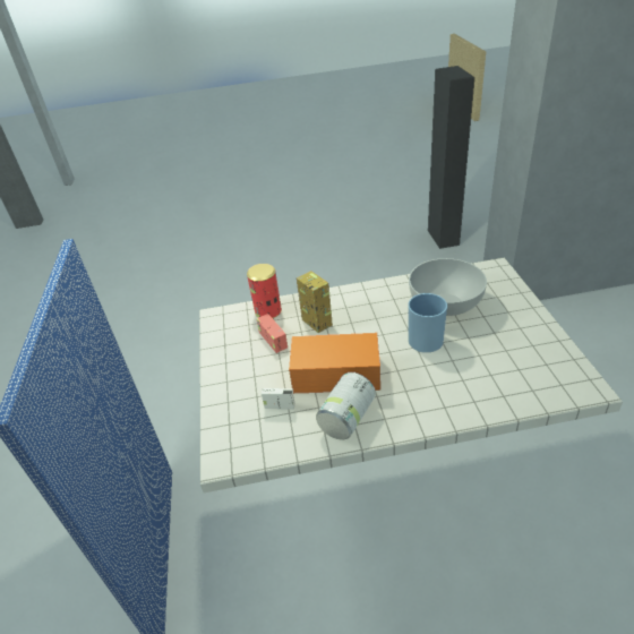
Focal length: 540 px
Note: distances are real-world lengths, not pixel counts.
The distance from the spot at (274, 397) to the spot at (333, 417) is 0.146 m.
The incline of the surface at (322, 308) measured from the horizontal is 90°.
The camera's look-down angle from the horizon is 39°.
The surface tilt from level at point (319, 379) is 90°.
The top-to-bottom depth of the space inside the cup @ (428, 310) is 0.093 m.
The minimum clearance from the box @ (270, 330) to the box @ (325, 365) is 0.044 m.
